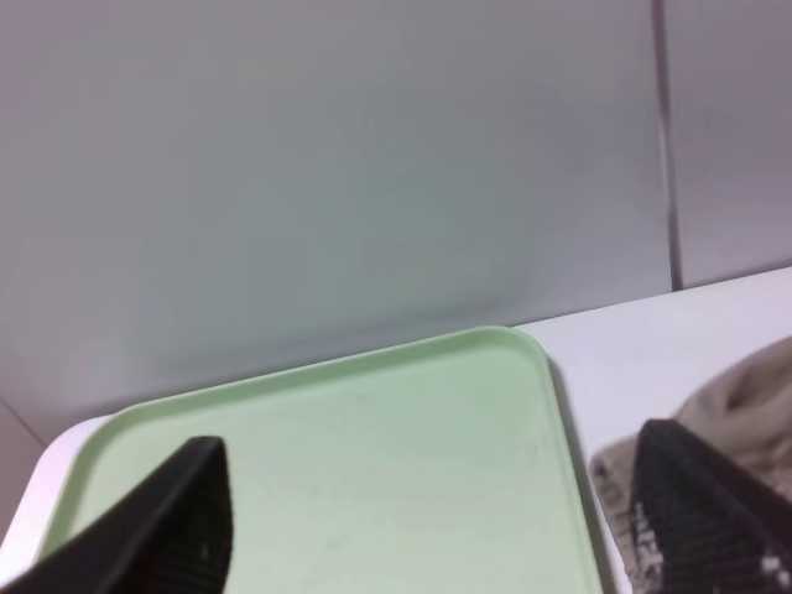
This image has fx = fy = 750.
- the tray located at <348, 433> depth estimate: 38.3 centimetres
- lens-to-jeans located at <730, 422> distance: 33.3 centimetres
- lateral correction for the tray located at <348, 433>: left
- lateral correction for the jeans located at <730, 422>: right
